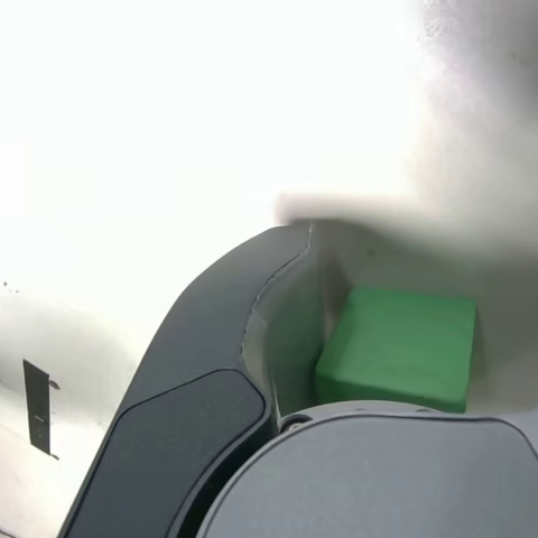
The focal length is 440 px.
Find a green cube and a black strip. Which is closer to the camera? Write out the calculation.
Green cube: at (399, 346), depth ≈ 12.4 cm
Black strip: at (36, 378), depth ≈ 29.2 cm
Depths: 12.4 < 29.2
Closer to the camera: green cube
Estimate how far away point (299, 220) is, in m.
0.142
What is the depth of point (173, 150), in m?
0.143
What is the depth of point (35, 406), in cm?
32.2
